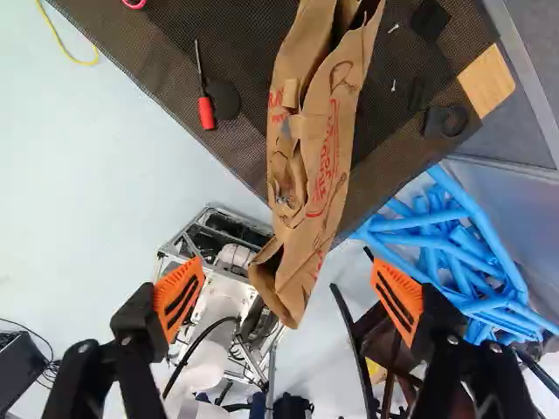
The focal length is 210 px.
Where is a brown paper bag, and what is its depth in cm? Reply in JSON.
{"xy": [315, 87], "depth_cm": 18.8}
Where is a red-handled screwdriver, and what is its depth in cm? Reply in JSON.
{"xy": [204, 104], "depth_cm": 43.3}
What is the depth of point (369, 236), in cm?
112.1
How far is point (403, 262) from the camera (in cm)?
117.9
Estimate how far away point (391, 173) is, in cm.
52.0
